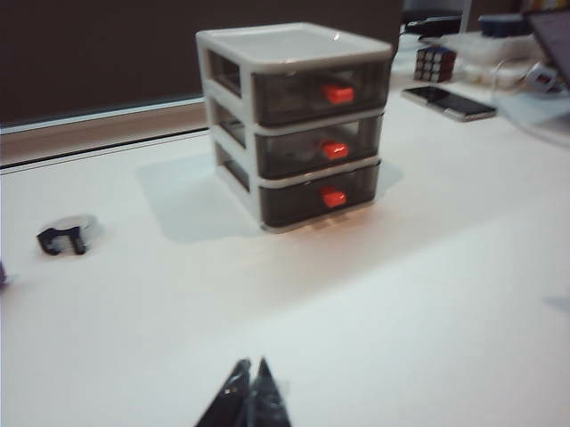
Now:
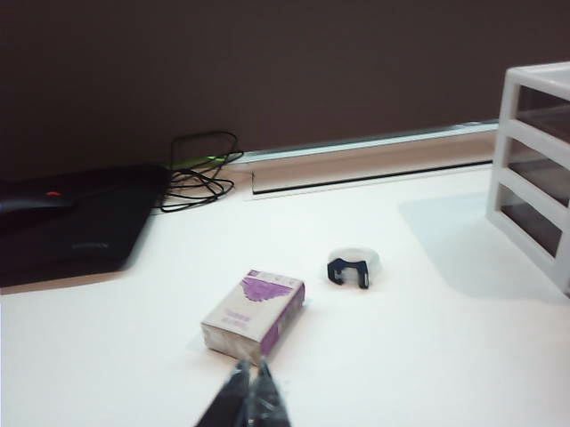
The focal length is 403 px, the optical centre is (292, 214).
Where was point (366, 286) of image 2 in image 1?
[82, 251]
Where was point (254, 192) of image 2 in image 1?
out of view
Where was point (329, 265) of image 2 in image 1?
[39, 237]
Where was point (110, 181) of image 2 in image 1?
out of view
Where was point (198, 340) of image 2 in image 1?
out of view
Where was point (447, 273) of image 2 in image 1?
[167, 225]
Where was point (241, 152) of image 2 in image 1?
out of view
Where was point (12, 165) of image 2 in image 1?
out of view
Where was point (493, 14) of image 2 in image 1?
out of view
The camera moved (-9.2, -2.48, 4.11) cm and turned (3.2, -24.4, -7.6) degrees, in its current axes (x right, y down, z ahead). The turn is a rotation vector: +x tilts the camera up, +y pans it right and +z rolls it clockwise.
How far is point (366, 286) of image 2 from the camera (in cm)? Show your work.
Match in image 1: (82, 251)
Lens distortion: small
Without the rotation = (82, 251) rotated by (-3.2, 24.4, 7.6) degrees = (265, 254)
Shift in x = 265 - 366 = -101 px
Pixels from centre = 265 - 292 = -27 px
Depth = (focal length * move right - pixels from centre * move ahead) / shift = (403 * (-9.2) - (-27) * 4.11) / (-101) = (-3707.6 - (-110.97)) / (-101) = -3596.63 / (-101) = 35.6 cm
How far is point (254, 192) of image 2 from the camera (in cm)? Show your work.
Match in image 1: out of view, so can't triangulate
Estimated depth ~ 57.8 cm
